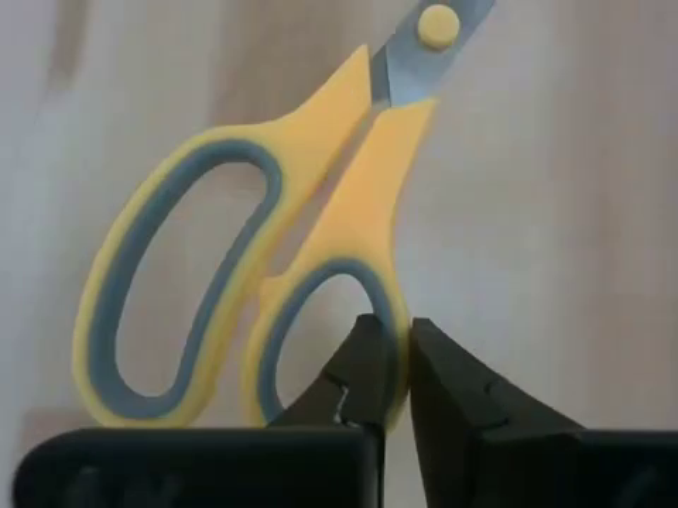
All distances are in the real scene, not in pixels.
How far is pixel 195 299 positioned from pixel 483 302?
0.09m

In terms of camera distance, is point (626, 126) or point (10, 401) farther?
point (626, 126)

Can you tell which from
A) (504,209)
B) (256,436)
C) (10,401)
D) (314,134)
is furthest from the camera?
(504,209)

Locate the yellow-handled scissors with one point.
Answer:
[264, 268]

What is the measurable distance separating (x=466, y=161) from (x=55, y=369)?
14.6 cm

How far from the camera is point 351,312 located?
0.15 m

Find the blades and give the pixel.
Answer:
(414, 51)

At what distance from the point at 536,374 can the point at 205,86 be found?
147 millimetres

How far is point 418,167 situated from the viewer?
0.521 feet

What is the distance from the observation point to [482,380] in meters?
0.07

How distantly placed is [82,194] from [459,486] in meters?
0.13

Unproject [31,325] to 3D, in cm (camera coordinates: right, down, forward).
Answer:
(-8.9, 2.1, 13.4)

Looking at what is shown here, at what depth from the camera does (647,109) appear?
177mm

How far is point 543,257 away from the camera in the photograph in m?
0.16

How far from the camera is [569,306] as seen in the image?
0.525 ft

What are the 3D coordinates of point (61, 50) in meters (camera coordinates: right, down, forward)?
(-0.088, -0.064, 0.146)

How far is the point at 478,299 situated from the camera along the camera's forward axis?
0.15 metres

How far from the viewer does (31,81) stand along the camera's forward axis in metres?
0.14

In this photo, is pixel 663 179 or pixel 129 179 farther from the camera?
pixel 663 179
